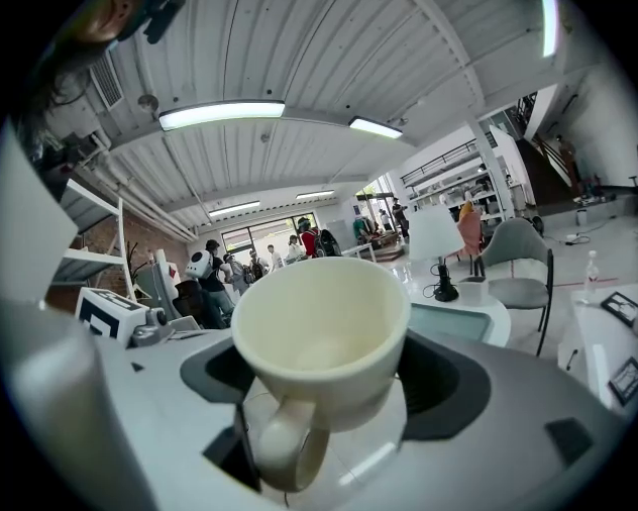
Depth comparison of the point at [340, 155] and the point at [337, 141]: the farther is the point at [340, 155].
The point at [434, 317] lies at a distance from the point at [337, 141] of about 3.19 metres.
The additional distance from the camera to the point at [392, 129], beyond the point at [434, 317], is 1.50 metres.
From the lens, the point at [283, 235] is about 4.41 metres away.
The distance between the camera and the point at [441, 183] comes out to 2.56 metres.
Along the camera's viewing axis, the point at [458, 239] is 0.40 metres out.
